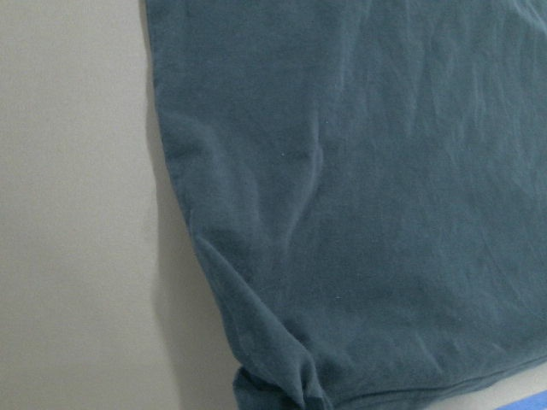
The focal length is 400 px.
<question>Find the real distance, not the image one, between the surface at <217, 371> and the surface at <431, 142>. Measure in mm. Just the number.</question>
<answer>194</answer>
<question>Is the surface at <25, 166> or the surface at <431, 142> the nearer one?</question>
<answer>surface at <25, 166></answer>
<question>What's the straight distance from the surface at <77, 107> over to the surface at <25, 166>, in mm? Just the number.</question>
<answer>37</answer>
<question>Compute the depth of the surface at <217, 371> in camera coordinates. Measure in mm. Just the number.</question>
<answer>187</answer>
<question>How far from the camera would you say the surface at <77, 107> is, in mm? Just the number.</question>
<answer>192</answer>
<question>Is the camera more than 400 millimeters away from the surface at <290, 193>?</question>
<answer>No.</answer>
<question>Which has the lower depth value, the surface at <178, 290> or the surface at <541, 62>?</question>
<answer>surface at <178, 290></answer>
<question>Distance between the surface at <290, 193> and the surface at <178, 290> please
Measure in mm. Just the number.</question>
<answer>78</answer>
